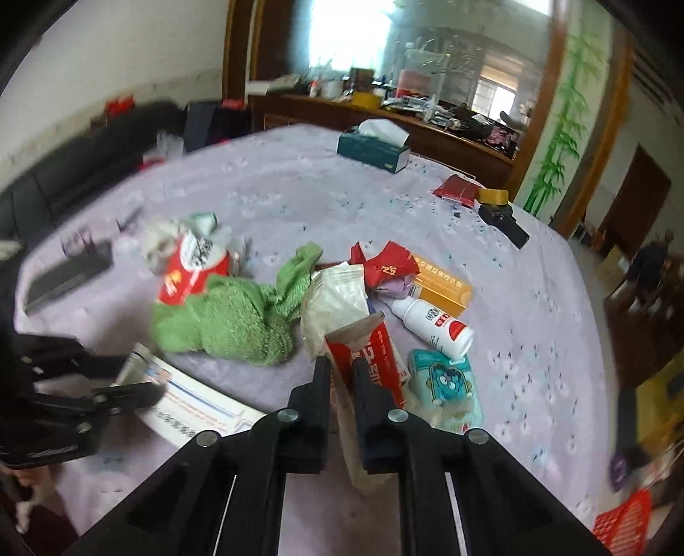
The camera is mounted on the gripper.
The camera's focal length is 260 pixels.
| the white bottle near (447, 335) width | 28 mm. |
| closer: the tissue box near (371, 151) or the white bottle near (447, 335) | The white bottle. |
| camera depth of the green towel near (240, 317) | 151 mm. |
